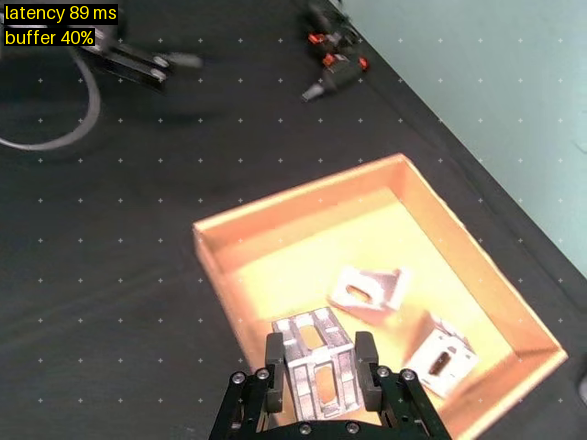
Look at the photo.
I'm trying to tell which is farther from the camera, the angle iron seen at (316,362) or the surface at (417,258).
surface at (417,258)
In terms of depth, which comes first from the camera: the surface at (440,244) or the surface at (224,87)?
surface at (440,244)
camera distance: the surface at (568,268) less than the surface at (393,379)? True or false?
False.
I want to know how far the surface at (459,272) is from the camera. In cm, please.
31.8
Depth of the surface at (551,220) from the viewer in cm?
63.3
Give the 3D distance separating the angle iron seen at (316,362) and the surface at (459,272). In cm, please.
21.6
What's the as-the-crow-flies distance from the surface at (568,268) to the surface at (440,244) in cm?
14.3
